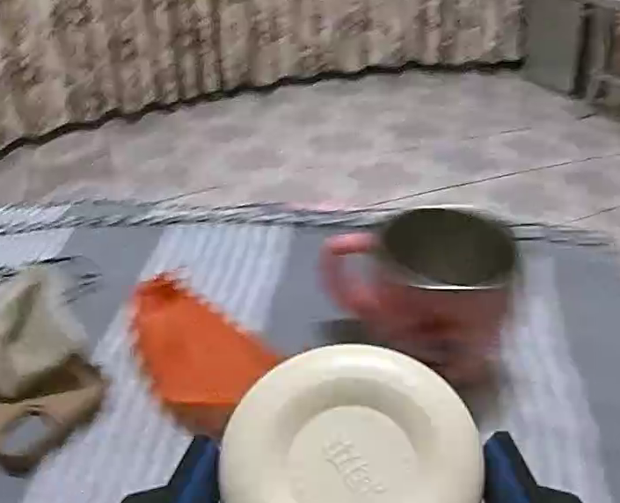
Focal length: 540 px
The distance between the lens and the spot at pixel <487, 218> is 270 mm.
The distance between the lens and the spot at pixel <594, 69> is 2224 mm.
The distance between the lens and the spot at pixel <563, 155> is 1755 mm.
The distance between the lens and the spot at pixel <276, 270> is 356 mm.
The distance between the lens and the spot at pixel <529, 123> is 2021 mm.
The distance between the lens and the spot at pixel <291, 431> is 114 mm.
